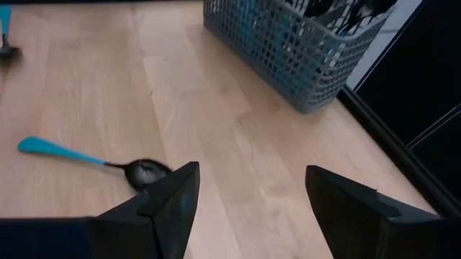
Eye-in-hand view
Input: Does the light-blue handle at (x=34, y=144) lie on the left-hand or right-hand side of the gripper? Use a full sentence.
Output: In the photo, the light-blue handle at (x=34, y=144) is found to the left of the gripper.
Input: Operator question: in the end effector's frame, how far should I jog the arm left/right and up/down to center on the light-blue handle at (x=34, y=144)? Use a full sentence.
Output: To center the light-blue handle at (x=34, y=144) on the tool axis, the gripper moves 23.7 centimetres left and 5.3 centimetres down.
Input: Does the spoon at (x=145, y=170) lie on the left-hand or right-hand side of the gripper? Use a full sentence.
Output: In the photo, the spoon at (x=145, y=170) is found to the left of the gripper.
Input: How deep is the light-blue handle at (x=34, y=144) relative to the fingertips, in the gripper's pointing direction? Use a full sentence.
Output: The axial distance from the jaws to the light-blue handle at (x=34, y=144) is 14.5 centimetres.
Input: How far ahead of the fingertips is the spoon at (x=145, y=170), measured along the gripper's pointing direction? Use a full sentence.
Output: Along the gripper's pointing direction, the spoon at (x=145, y=170) lies ahead of the fingertips by 12.8 centimetres.
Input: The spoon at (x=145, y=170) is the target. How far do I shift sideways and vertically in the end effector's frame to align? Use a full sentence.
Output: In the gripper frame, pointing the fingers straight at the spoon at (x=145, y=170) calls for a shift of 10.6 centimetres left and 7.5 centimetres down.
